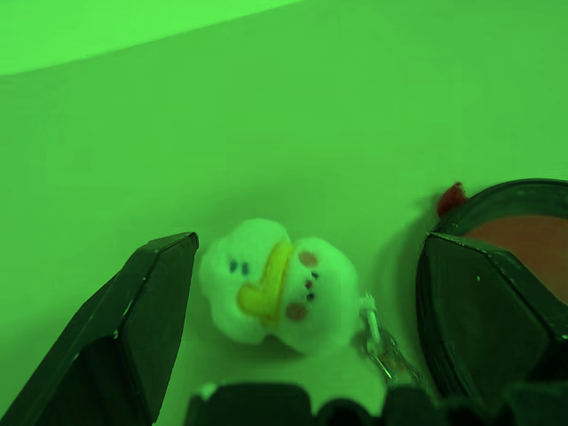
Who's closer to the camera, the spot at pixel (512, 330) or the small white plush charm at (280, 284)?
The spot at pixel (512, 330)

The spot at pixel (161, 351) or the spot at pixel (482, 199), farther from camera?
The spot at pixel (482, 199)

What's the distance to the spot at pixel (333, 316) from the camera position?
About 13.5 centimeters

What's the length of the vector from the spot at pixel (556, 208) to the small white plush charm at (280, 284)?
About 16.1 centimeters

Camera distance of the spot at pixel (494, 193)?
About 18.5 centimeters

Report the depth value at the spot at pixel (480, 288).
About 7.6 centimeters

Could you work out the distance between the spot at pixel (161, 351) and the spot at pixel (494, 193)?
About 18.3 centimeters

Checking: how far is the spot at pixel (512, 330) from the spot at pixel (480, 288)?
About 1.2 centimeters

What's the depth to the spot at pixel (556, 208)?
About 18.7 centimeters

